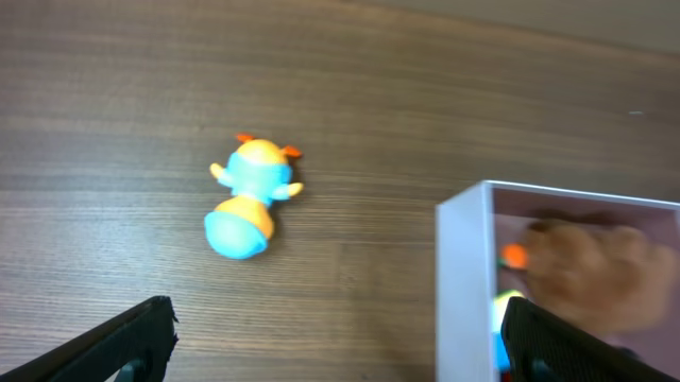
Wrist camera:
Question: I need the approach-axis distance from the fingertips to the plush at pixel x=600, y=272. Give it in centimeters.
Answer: about 14.5 cm

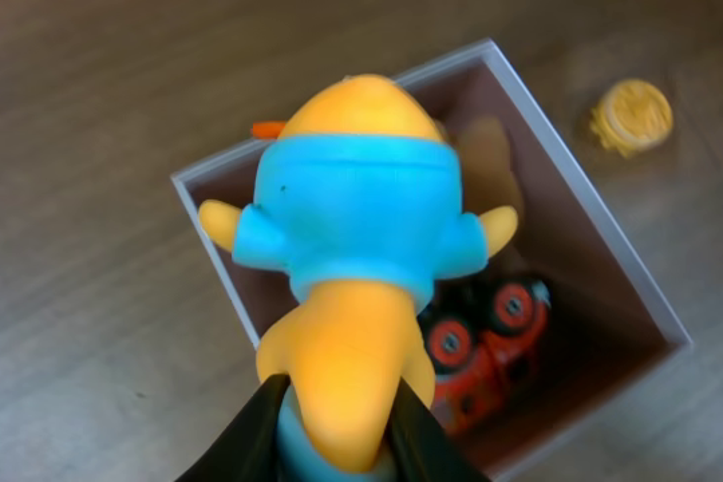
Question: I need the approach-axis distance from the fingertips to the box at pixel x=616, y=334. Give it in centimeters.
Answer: about 13.6 cm

